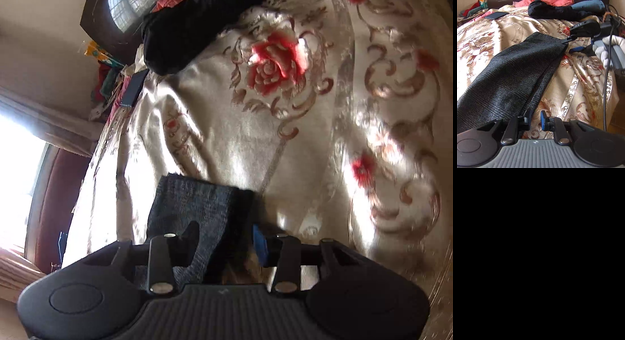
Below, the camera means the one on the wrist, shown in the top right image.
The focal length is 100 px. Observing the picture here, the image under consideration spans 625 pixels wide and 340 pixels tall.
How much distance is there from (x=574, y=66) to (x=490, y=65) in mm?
227

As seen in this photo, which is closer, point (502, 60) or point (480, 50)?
point (502, 60)

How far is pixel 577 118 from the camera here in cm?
16.4

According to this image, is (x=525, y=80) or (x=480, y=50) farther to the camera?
(x=480, y=50)

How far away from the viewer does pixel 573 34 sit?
23.9 centimetres

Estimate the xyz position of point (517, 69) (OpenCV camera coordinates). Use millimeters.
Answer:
(-54, -33, 215)

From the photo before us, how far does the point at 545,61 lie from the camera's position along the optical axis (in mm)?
249

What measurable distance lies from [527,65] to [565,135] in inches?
7.46

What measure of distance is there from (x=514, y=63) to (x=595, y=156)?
21.8cm

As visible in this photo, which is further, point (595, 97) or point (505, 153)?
point (595, 97)

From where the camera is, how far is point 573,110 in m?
0.176

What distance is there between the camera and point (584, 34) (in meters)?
0.226

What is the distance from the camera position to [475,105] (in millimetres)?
158

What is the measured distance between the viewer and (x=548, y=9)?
469mm

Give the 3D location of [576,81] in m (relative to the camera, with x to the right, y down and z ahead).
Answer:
(0.088, -0.007, 0.225)

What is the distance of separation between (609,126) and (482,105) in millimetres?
327

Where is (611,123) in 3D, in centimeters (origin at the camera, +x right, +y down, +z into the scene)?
(20.9, 11.0, 20.6)

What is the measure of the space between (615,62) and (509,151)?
0.750 ft

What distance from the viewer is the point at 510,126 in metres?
0.077

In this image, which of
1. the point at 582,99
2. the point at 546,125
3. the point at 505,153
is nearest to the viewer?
the point at 505,153

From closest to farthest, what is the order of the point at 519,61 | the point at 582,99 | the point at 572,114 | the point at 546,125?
the point at 546,125 → the point at 572,114 → the point at 582,99 → the point at 519,61

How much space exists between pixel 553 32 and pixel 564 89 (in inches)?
13.30

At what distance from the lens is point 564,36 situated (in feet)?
1.345
